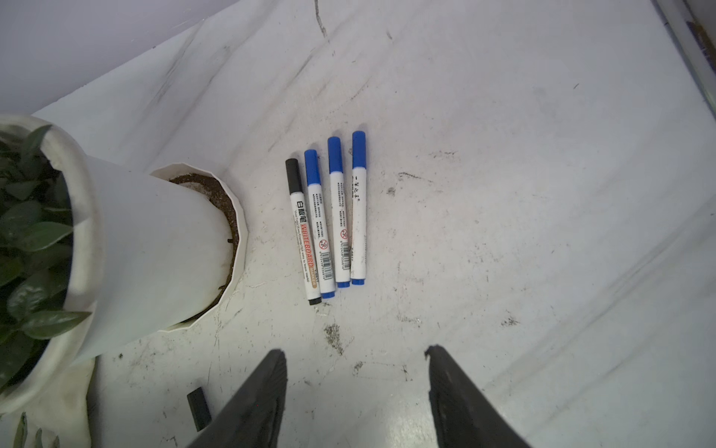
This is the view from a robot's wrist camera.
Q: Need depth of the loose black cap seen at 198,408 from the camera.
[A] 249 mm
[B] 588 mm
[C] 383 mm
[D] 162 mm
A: [A] 249 mm
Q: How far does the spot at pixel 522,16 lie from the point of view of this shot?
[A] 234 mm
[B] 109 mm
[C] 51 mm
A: [A] 234 mm
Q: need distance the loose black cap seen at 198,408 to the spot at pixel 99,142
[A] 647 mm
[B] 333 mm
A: [B] 333 mm
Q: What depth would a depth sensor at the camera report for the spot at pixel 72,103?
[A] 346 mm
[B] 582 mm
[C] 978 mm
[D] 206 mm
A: [A] 346 mm
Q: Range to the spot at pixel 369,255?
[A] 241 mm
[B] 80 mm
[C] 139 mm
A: [A] 241 mm
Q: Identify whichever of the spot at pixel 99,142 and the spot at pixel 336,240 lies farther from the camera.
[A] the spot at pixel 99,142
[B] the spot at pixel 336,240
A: [A] the spot at pixel 99,142
